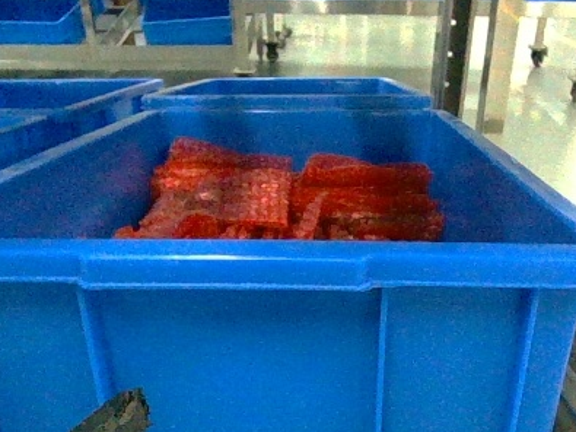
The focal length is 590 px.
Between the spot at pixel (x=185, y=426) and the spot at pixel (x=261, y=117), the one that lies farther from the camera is the spot at pixel (x=261, y=117).
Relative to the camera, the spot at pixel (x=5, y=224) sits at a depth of 14.6 inches.
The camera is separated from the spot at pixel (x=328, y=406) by 10.8 inches.
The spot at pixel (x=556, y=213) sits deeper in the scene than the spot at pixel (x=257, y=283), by 1.9 inches.
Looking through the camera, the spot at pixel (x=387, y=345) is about 10.2 inches away.
